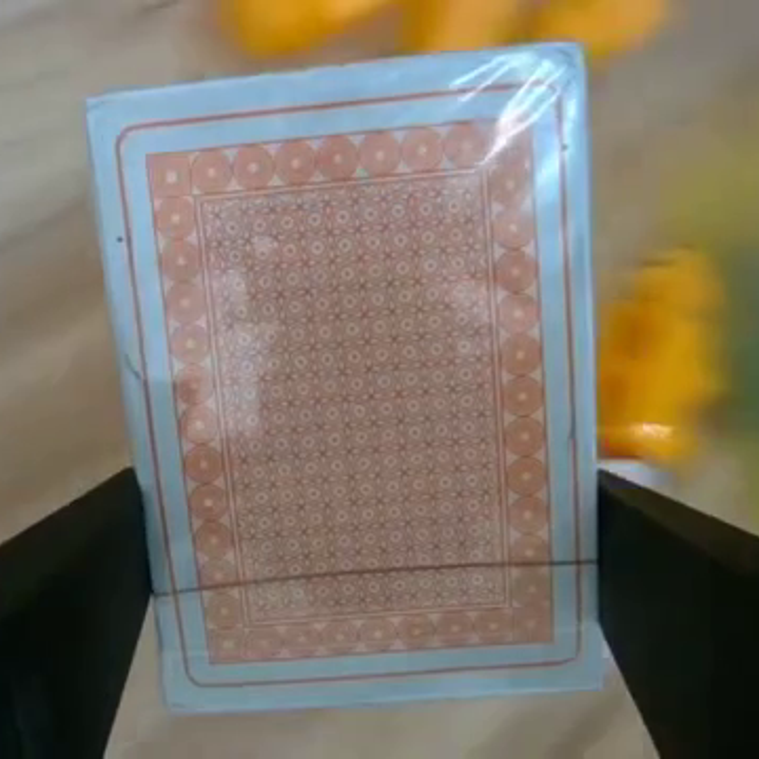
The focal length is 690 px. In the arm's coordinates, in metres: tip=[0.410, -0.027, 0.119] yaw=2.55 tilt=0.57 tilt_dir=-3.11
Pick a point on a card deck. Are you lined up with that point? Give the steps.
Card deck: pixel (359, 367)
Going straight down, the gripper lands at: (373, 504)
Error right in the picture: about -0.014 m
Error up in the picture: about 0.022 m
Picture right, in the arm's axes = (cos(yaw), sin(yaw)) = (cos(2.55), sin(2.55)) = (-0.830, 0.558)
Picture up, in the arm's axes = (-sin(yaw), cos(yaw)) = (-0.558, -0.830)
Move = error right * picture right + error up * picture up = -0.014 * (-0.830, 0.558) + 0.022 * (-0.558, -0.830) = (-0.001, -0.026) m
New position = tip + move = (0.410, -0.027) + (-0.001, -0.026) = (0.409, -0.053) m
Distance to move = sqrt((-0.001)^2 + (-0.026)^2) = 0.026 m
Lined up (within 0.02 m)? 0.026 >= 0.02, so no
